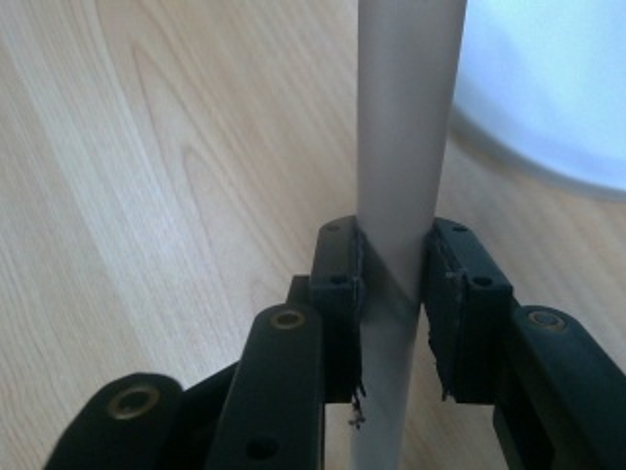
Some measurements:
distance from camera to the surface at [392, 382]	11 cm
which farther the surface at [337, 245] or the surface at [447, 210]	The surface at [447, 210]
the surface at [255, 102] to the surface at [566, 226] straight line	13 cm
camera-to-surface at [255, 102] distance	17 cm
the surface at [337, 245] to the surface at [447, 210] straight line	8 cm
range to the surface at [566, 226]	15 cm
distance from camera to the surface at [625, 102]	15 cm
